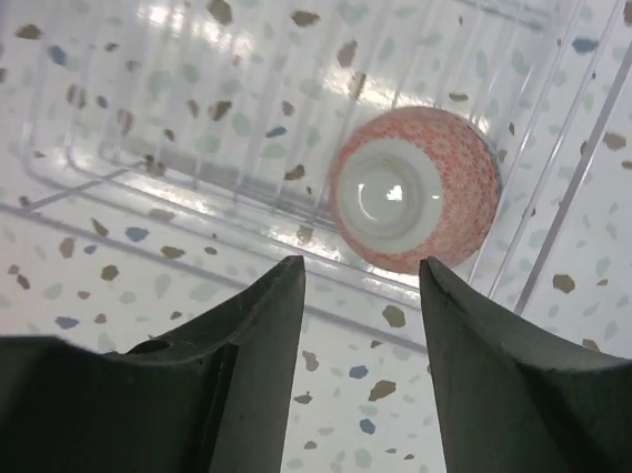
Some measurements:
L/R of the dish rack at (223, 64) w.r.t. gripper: Left
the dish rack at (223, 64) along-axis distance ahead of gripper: 21.1cm
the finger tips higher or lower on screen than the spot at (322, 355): Higher
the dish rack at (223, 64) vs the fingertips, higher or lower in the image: Higher
